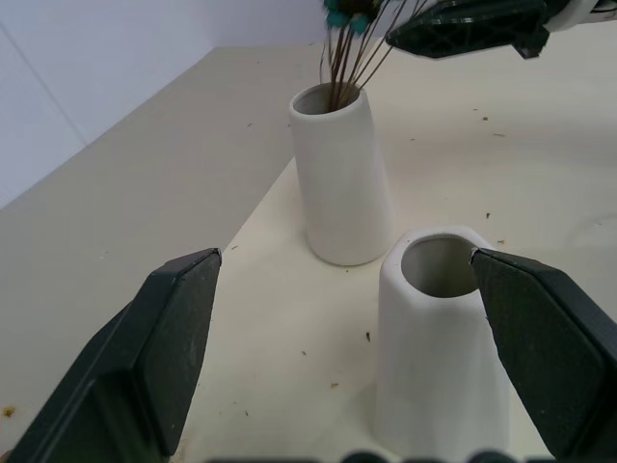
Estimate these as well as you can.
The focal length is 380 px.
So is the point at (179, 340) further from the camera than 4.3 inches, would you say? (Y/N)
N.
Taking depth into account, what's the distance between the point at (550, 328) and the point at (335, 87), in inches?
About 8.8 inches.
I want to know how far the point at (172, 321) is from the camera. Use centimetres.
About 6.9 centimetres.
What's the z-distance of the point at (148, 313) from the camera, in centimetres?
About 6.7 centimetres.
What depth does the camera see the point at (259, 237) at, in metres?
About 0.358 metres.
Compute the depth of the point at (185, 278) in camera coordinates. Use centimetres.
About 7.8 centimetres.
